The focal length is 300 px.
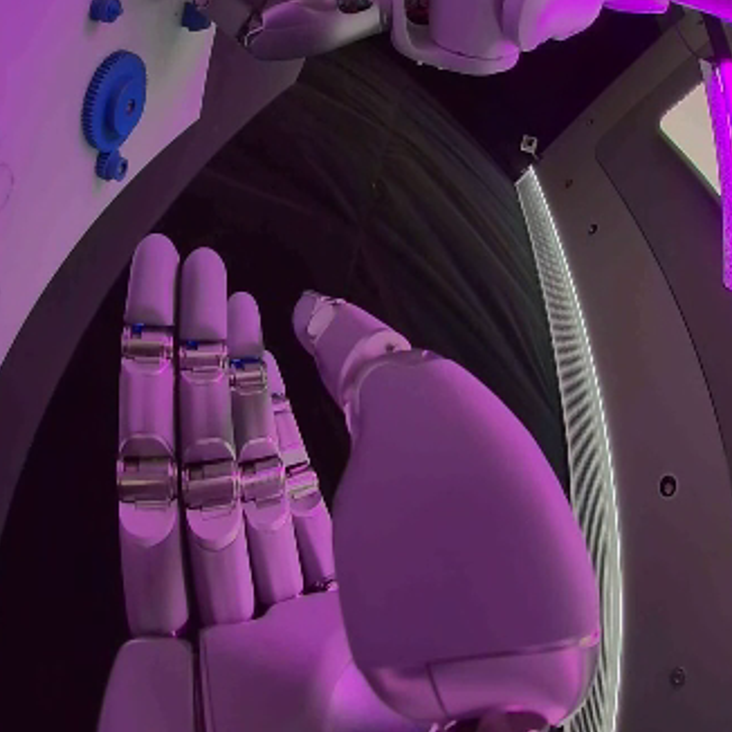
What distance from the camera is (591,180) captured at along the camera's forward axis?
1862mm

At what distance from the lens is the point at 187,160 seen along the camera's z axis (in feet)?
1.09

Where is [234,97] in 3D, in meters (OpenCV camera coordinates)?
(-0.189, -0.328, 0.368)

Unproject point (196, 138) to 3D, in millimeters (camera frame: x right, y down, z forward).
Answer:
(-217, -247, 324)

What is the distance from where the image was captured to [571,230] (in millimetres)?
1921

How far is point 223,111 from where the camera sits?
0.36 metres

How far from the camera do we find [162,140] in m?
0.24

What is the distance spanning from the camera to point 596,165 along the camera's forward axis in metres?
1.86

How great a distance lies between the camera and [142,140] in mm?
209

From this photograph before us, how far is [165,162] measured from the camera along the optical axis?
0.28 meters

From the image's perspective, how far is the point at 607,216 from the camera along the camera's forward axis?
64.90 inches
